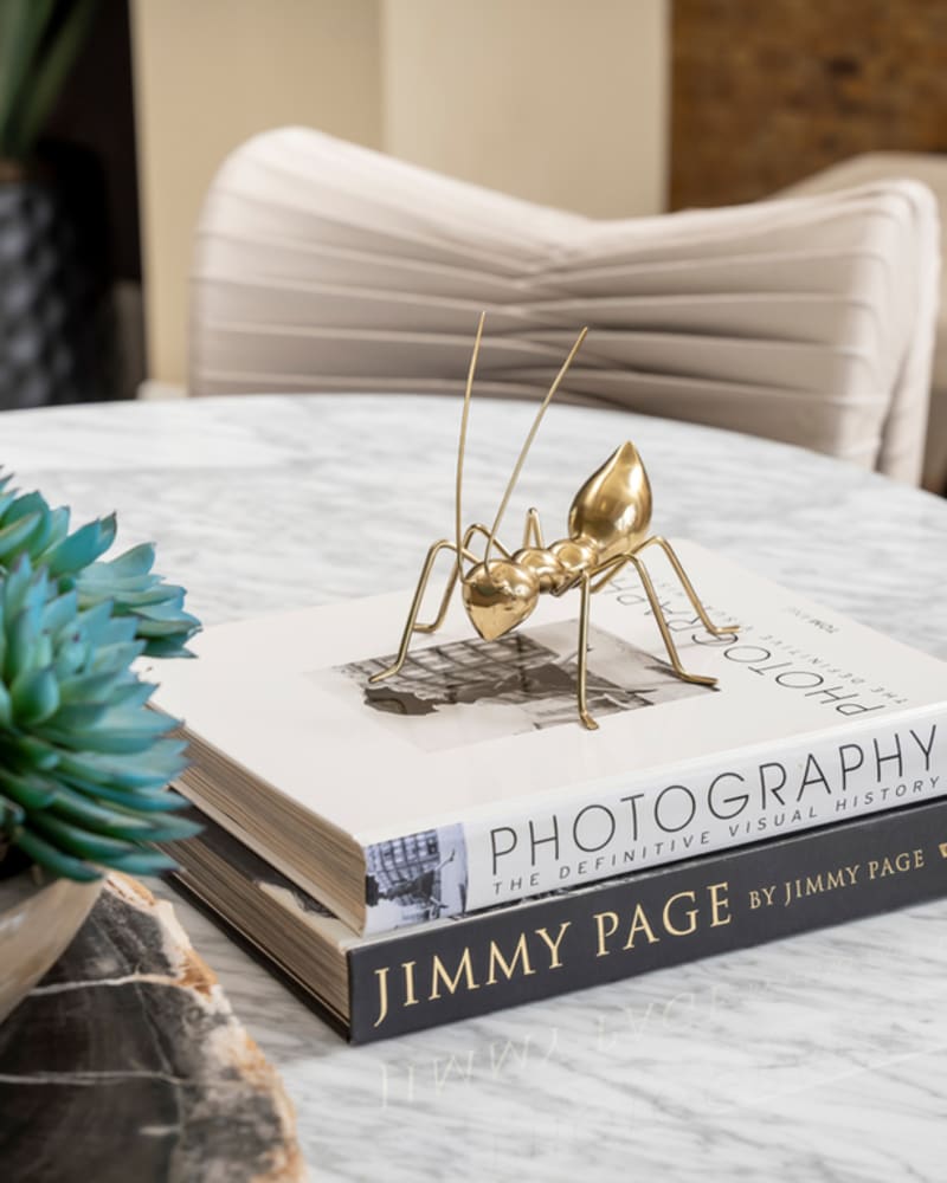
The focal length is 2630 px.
Distance of the gold ant sculpture at x=558, y=562 relative to the cream upholstered chair at x=546, y=276 (m)? Tell me briefly.
Around 0.93 m, point to point.
The ant antenna at x=463, y=437 to the green leaf at x=121, y=819, how far (m)? Tell me briefly.
I get 0.29 m.
So which is further, the green leaf at x=121, y=819 or the point at x=245, y=566? Tell me briefly.
The point at x=245, y=566 is more distant.
